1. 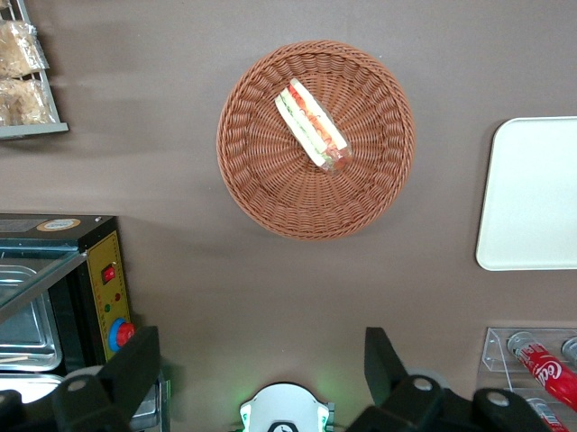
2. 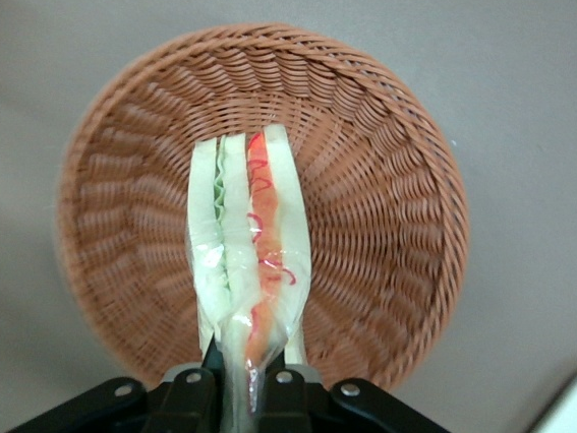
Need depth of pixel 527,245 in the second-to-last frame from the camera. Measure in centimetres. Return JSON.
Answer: {"estimate_cm": 61.4}
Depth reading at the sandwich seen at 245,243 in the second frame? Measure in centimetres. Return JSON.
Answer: {"estimate_cm": 14.4}
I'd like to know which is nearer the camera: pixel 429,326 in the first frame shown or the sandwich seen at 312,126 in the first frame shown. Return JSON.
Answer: {"estimate": "sandwich seen at 312,126 in the first frame shown"}
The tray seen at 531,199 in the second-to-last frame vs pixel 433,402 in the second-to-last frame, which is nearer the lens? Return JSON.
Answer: {"estimate": "pixel 433,402 in the second-to-last frame"}
